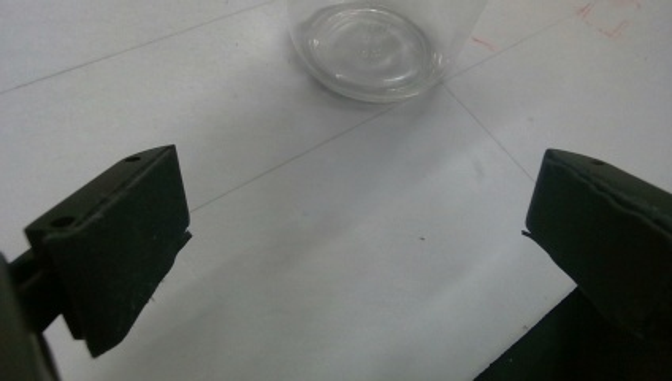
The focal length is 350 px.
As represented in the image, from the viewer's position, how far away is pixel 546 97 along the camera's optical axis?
17.6 cm

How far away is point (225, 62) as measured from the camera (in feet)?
0.541

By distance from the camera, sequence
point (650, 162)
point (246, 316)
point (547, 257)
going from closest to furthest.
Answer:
point (246, 316) → point (547, 257) → point (650, 162)

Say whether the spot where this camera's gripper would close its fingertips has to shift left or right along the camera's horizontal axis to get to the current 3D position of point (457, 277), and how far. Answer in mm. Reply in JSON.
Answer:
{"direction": "right", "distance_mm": 42}

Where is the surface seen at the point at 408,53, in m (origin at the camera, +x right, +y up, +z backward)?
(0.038, 0.072, -0.180)

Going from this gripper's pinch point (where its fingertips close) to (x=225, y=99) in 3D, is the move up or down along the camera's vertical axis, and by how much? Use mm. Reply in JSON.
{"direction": "up", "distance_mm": 37}

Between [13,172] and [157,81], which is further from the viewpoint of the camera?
[157,81]

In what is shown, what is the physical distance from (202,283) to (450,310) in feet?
0.296

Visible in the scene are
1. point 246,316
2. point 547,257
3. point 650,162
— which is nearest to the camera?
point 246,316

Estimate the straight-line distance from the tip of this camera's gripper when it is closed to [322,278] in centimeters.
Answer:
4.2

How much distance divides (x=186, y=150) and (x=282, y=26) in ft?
0.280

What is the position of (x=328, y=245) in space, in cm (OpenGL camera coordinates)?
(-0.3, -2.1, -13.2)

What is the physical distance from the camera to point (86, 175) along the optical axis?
133mm

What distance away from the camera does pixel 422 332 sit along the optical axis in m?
0.122

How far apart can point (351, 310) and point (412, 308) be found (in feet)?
0.075

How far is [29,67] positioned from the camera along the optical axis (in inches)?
5.96

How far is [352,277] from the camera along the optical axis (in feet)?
0.418

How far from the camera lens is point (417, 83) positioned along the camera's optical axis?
0.171 metres

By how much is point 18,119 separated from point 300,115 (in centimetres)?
11.5

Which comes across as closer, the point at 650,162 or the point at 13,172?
the point at 13,172

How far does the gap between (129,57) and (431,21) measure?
158 mm

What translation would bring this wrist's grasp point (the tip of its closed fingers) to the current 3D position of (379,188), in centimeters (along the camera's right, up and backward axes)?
(1.3, -0.4, -3.7)

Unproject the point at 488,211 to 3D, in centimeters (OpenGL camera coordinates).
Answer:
(6.4, -0.9, -14.5)

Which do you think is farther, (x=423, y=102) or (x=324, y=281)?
(x=423, y=102)

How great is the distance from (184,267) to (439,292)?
94 millimetres

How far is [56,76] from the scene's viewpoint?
15.1 centimetres

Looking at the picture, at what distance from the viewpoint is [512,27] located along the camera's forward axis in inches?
7.74
